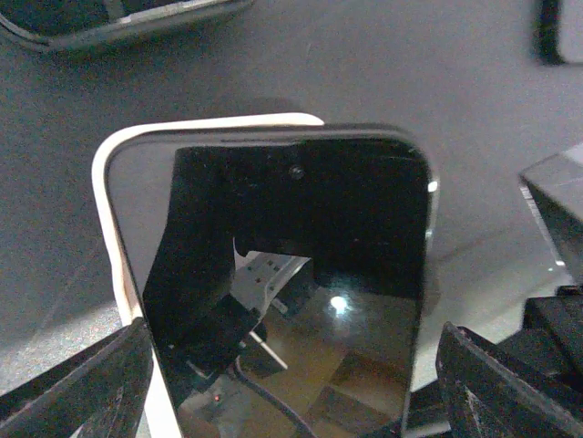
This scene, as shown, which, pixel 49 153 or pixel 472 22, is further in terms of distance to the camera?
pixel 472 22

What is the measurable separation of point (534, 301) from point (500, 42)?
11.0cm

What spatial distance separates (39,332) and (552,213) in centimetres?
14.7

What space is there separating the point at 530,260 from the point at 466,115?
0.096 meters

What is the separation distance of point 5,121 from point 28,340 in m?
0.064

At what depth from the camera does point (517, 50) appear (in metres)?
0.159

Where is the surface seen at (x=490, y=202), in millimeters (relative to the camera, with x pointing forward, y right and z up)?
(173, 96, 10)

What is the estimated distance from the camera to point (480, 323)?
0.190 meters

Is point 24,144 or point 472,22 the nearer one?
point 24,144

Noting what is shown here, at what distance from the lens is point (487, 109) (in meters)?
0.159

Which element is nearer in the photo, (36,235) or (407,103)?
(36,235)

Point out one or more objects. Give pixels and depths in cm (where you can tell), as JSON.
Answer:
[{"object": "white case", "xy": [112, 237], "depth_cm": 10.9}, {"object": "phone", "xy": [291, 275]}]

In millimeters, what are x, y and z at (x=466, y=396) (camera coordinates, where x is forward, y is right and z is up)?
(81, 40, -40)

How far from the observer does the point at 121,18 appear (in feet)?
0.297

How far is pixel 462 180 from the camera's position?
0.532ft

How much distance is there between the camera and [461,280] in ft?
0.578

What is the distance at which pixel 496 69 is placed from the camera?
156 mm

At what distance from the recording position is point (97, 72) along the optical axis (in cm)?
9.9
